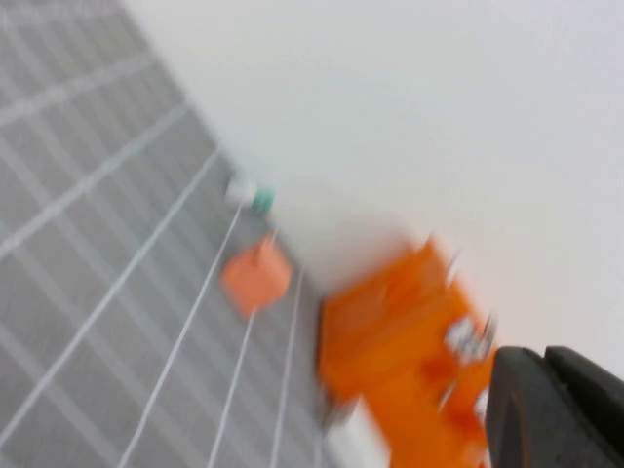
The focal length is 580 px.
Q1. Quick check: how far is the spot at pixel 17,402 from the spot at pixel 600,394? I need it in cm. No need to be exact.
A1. Roughly 21 cm

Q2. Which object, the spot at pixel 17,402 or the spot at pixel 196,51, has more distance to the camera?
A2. The spot at pixel 196,51

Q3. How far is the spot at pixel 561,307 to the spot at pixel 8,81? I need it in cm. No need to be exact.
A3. Roughly 55 cm

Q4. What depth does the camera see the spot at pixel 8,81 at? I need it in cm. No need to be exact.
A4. Roughly 33 cm

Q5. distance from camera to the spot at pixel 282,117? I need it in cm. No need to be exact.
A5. Roughly 57 cm

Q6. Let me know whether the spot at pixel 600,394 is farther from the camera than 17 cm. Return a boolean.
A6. False

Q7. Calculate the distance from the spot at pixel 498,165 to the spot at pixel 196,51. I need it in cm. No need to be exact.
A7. Roughly 31 cm

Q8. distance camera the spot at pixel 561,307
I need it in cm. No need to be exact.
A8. Roughly 62 cm

